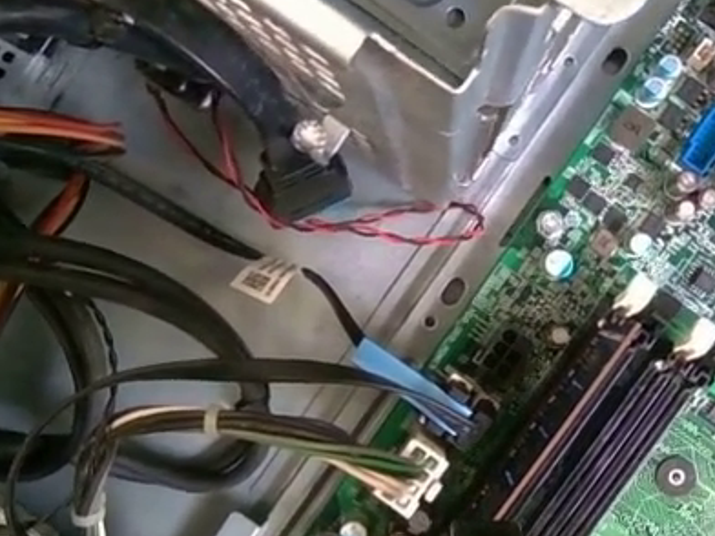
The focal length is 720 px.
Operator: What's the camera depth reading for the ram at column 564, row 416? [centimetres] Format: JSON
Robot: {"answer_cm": 17}
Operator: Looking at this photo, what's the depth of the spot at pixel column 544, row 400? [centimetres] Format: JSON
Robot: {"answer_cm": 19}
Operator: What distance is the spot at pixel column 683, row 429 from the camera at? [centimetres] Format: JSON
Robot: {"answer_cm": 20}
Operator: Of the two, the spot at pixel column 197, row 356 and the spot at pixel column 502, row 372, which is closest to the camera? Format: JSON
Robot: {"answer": "spot at pixel column 502, row 372"}
